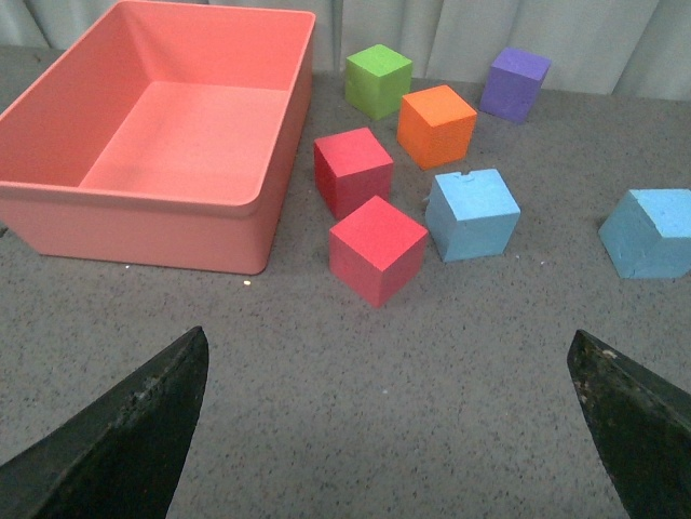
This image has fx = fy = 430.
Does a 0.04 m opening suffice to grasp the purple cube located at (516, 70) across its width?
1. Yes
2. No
2. No
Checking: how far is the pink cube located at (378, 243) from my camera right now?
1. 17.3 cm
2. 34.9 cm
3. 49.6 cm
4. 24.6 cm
2. 34.9 cm
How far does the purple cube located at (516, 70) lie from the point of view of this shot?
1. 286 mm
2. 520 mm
2. 520 mm
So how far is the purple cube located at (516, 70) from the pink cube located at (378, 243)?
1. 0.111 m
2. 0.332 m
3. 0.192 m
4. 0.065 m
2. 0.332 m
